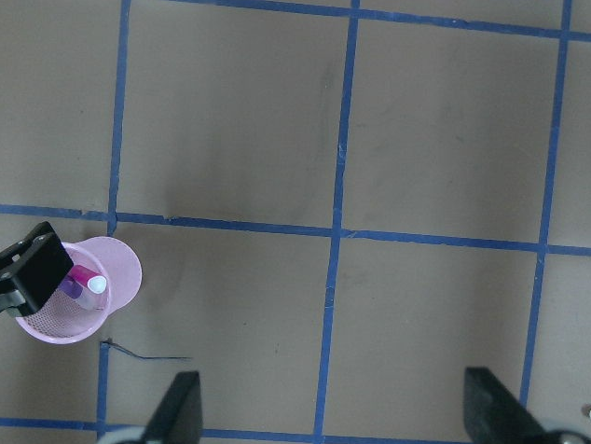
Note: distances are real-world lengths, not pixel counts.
* **the spot at column 194, row 212 distance from the spot at column 521, row 295:** 38 centimetres
* **sensor-to-spot at column 234, row 284 distance:** 48 centimetres
* **Euclidean the spot at column 150, row 253–the spot at column 456, row 415:** 40 centimetres
* **measured depth of the spot at column 505, row 330:** 50 centimetres
